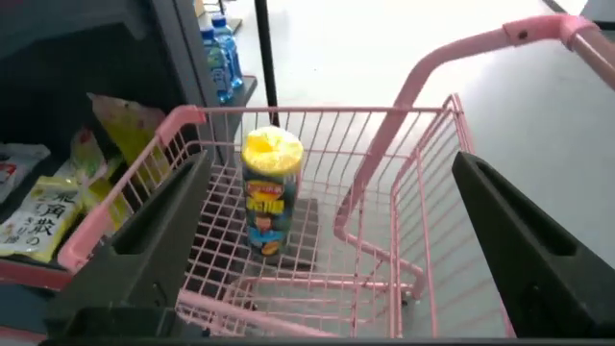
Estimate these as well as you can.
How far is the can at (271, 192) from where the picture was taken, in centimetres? 36.3 centimeters.
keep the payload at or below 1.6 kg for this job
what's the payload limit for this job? 1.6 kg
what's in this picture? a pink wire shopping cart with a tall dark can-shaped container in it, next to a shelf with snack bags and bottles, seen between two dark gripper fingers.
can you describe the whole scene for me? a gripper is pointed at a small pink cart holding one tall container with a pale yellowish top and a colorful label. on the left there are shiny snack bags, and some blue-labelled bottles sit further back. the floor behind is pale and mostly bare.
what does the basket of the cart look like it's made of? pink-coated metal wire
